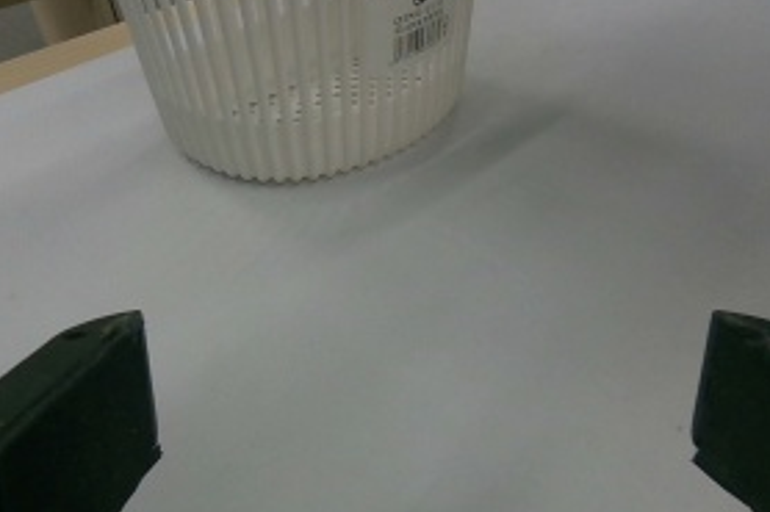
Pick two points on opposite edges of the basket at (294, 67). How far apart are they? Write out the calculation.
True size ≈ 13.6 cm
Edges: (145, 71), (463, 71)
Apparent size = 463 - 145 = 318 px
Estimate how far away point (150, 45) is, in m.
0.232
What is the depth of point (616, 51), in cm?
34.4
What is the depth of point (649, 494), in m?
0.160
